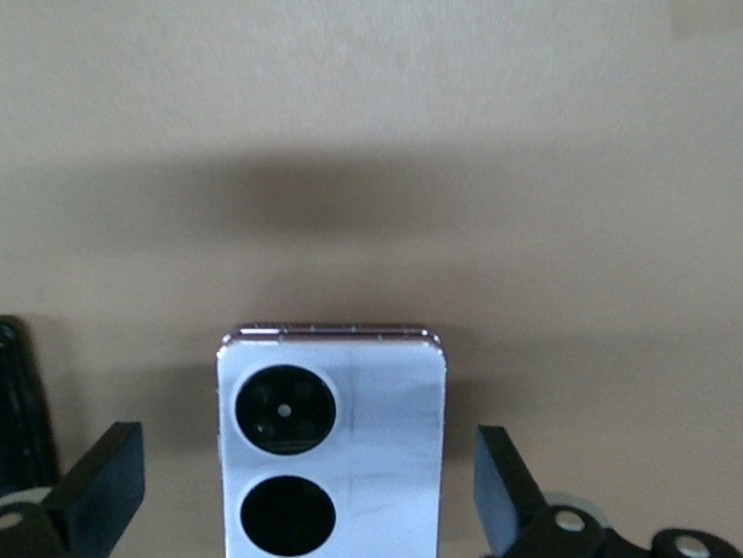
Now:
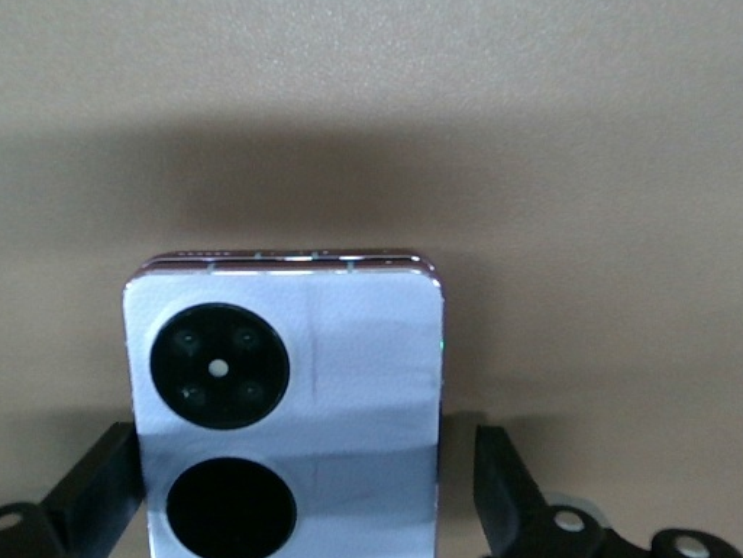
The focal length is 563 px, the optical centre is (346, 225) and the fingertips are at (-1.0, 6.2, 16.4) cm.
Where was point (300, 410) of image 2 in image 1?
[341, 442]
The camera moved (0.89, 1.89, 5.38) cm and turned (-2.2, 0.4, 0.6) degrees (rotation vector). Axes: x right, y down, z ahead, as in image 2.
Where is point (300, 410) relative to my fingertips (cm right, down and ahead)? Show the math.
Match in image 1: (341, 442)
Lens distortion: small
With the camera's turn undone = (341, 442) rotated by (2.2, -0.4, -0.6) degrees = (339, 418)
Parallax in x = 339 - 300 = 39 px
Pixels from centre = 339 - 346 = -7 px
Depth = (focal length * move right - pixels from centre * move ahead) / parallax = (563 * 0.89 - (-7) * 5.38) / 39 = (501.07 - (-37.66)) / 39 = 538.73 / 39 = 13.8 cm
Right of the camera = (x - centre x) * depth / focal length = (300 - 346) * 13.8 / 563 = -1.1 cm
Down from the camera = (y - centre y) * depth / focal length = (410 - 225) * 13.8 / 563 = 4.5 cm
Offset = (right, down, depth) - fingertips = (-1.1, 4.5, 13.8) - (-1.0, 6.2, 16.4) = (-0.1, -1.7, -2.6) cm
Would closing now pinch that exact spot? no
